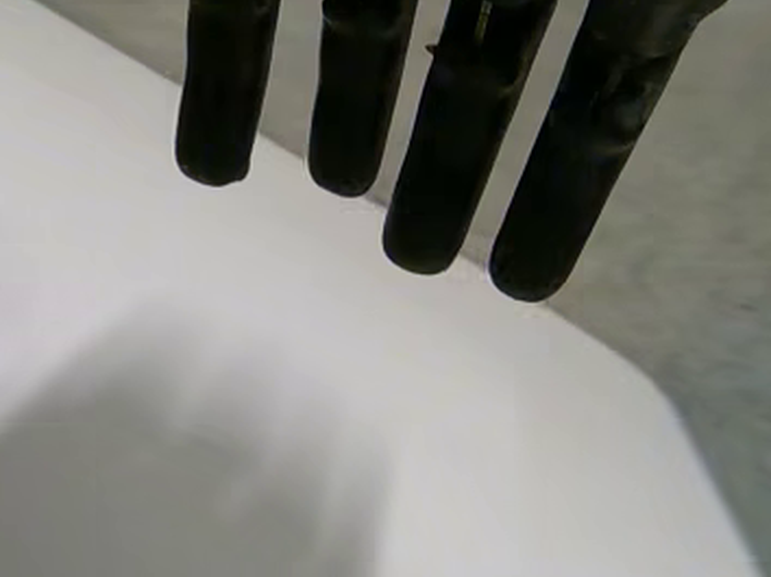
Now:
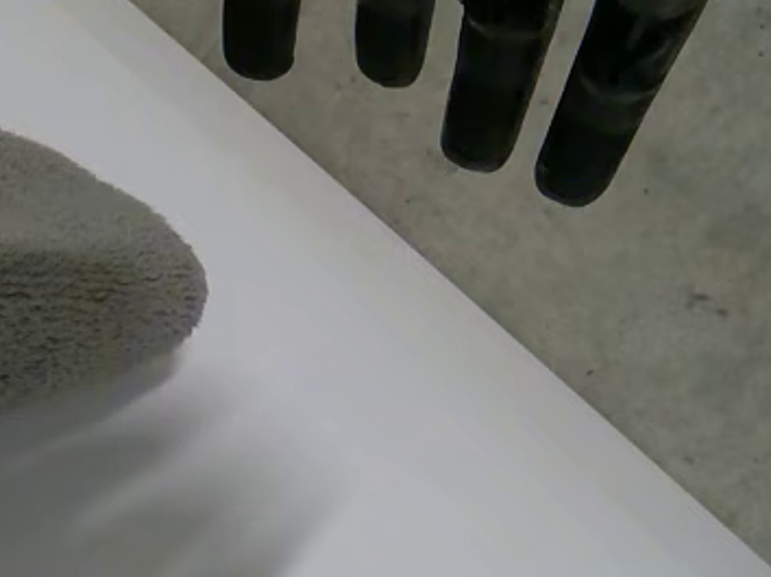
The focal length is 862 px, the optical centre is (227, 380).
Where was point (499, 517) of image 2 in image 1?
[129, 284]
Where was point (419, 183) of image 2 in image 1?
out of view
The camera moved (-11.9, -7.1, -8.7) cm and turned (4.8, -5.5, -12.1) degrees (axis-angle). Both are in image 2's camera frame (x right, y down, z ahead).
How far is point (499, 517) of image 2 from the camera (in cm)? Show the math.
Match in image 1: (129, 284)
Lens distortion: small
Corrected for the turn = (129, 284) rotated by (-4.8, 5.5, 12.1) degrees = (226, 347)
Disparity in x = 226 - 499 = -273 px
Pixels from centre = 226 - 227 = -1 px
Depth = (focal length * move right - pixels from centre * move ahead) / disparity = (862 * (-11.9) - (-1) * (-8.7)) / (-273) = (-10257.8 - 8.7) / (-273) = -10266.5 / (-273) = 37.6 cm
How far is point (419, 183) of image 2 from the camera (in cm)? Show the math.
Match in image 1: out of view, so can't triangulate
Depth by eye ~ 66.0 cm
